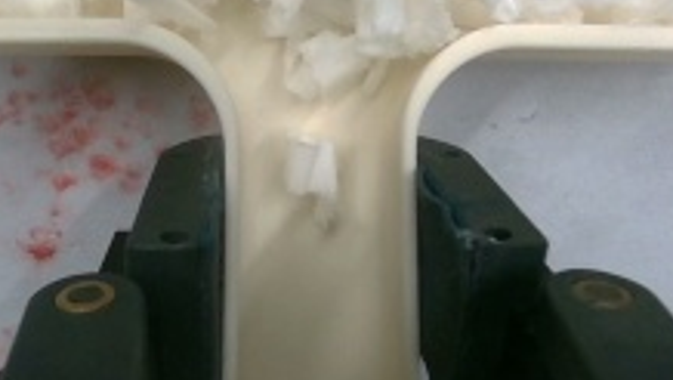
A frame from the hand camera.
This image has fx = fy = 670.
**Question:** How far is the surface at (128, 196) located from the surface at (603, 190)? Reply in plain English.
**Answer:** Roughly 7.8 cm.

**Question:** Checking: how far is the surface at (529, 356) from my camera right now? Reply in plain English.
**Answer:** Its depth is about 7.3 cm.

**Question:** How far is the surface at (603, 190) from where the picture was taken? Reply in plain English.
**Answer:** Roughly 11.5 cm from the viewpoint.

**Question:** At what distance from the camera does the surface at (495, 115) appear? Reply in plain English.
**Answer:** I'd estimate 11.3 cm.

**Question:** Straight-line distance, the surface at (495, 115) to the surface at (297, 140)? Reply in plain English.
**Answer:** Just about 3.7 cm.

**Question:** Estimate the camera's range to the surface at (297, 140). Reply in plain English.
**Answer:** It's 9.4 cm away.

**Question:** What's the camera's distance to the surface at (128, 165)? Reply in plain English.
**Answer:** The surface at (128, 165) sits about 10.6 cm away.

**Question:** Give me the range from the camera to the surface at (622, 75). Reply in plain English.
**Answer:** About 11.6 cm.

